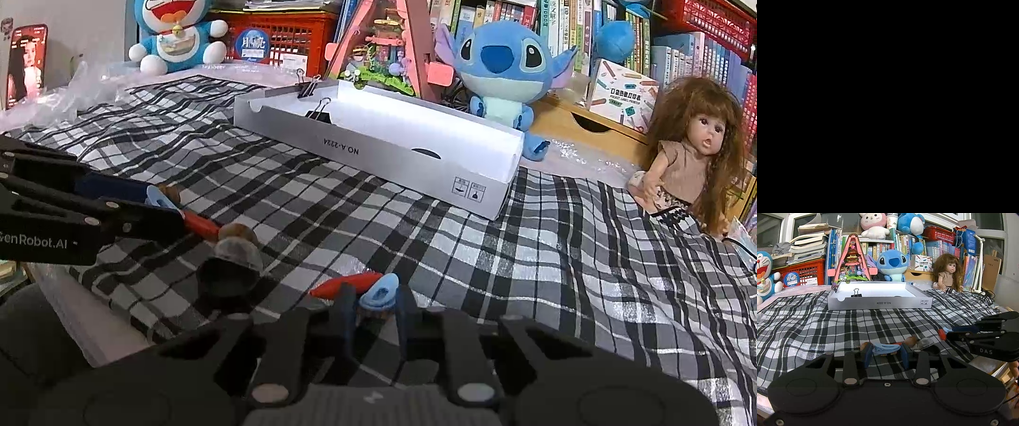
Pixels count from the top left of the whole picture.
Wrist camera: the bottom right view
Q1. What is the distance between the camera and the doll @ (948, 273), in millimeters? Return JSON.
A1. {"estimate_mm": 604}

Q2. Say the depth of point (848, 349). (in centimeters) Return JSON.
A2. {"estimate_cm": 18.4}

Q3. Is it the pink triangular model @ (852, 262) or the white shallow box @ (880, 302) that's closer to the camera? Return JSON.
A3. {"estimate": "white shallow box"}

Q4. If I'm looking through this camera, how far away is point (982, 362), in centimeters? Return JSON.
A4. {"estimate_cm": 15.9}

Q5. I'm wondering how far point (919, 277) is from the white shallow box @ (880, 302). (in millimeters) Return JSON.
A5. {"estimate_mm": 451}

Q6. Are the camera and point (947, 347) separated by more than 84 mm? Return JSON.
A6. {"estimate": true}

